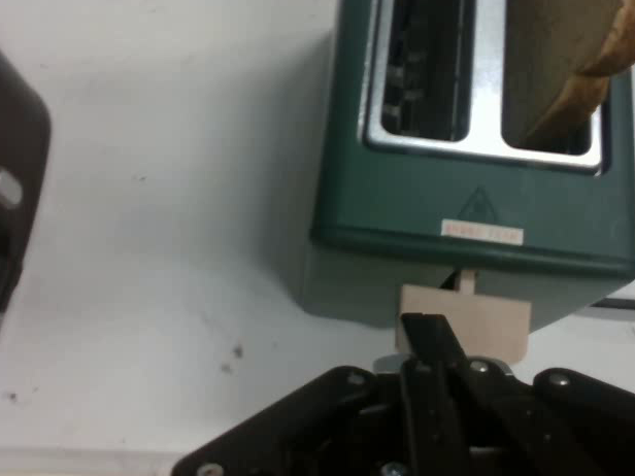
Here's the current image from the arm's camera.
lens-to-pixel x=231, y=345 distance: 38.4 cm
pixel x=184, y=451 depth from viewpoint: 36.5 cm
distance between pixel x=272, y=110 and pixel x=218, y=329: 15.6 cm
sensor-to-pixel x=372, y=34 distance: 26.4 cm
3D distance between pixel x=184, y=451 and pixel x=79, y=350: 8.8 cm
pixel x=79, y=350 camera range: 38.1 cm
pixel x=218, y=329 distance from viewpoint: 38.7 cm
